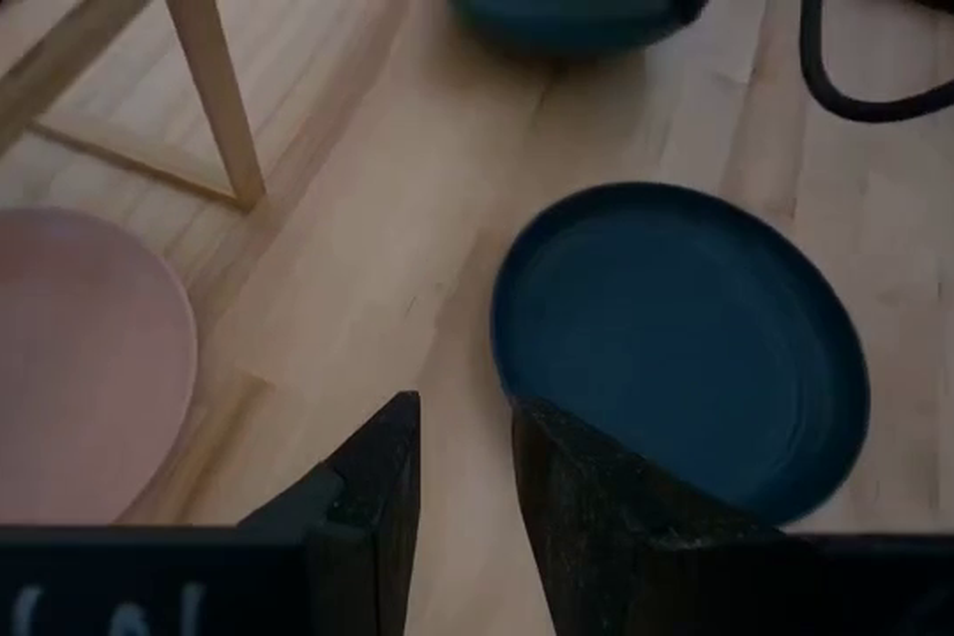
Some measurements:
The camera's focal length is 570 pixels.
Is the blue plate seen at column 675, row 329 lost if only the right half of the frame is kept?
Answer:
no
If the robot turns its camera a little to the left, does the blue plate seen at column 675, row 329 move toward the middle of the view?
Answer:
no
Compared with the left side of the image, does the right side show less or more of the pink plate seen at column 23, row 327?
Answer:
less
